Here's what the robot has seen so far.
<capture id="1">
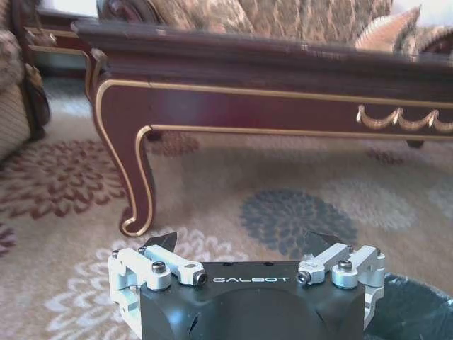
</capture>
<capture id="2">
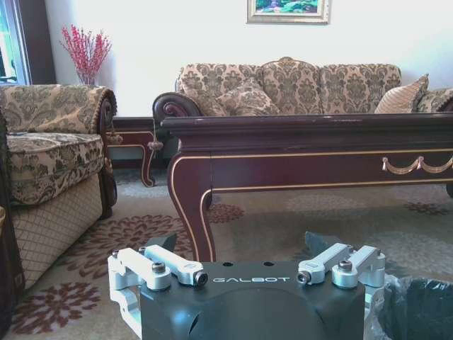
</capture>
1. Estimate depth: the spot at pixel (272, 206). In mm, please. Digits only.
1587
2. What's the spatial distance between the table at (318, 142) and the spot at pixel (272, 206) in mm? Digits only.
860
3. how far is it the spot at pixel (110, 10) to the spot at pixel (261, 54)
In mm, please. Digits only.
1439
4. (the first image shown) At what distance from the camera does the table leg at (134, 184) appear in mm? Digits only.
684
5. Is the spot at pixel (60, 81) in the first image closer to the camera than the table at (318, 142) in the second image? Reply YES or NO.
NO
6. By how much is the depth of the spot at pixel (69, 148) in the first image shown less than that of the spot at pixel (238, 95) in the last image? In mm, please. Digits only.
1089
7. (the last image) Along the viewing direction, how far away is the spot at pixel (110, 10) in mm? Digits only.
2510
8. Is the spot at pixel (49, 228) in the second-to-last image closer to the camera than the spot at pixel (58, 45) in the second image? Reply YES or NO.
YES
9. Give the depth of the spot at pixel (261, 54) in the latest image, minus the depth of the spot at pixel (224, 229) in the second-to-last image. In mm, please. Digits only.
1880
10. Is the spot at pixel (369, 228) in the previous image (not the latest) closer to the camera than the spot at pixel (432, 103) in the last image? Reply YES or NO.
YES
